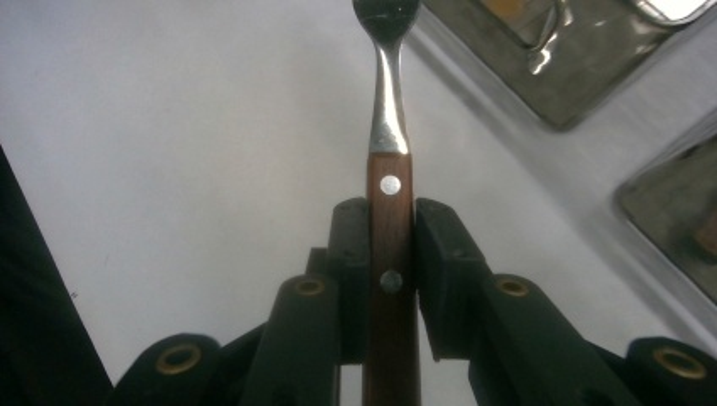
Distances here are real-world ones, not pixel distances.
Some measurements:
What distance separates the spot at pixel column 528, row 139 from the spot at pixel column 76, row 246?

Best guess: 239 millimetres.

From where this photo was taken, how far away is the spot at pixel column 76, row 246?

Roughly 187 millimetres.

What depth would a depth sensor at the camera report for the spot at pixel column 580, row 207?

178 millimetres, roughly.

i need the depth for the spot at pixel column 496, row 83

Approximately 199 millimetres.

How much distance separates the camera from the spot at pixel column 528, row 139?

189 millimetres from the camera.

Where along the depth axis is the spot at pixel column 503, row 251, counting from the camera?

The camera is 175 millimetres from the spot at pixel column 503, row 251.

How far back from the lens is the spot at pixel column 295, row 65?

Somewhere near 210 millimetres.

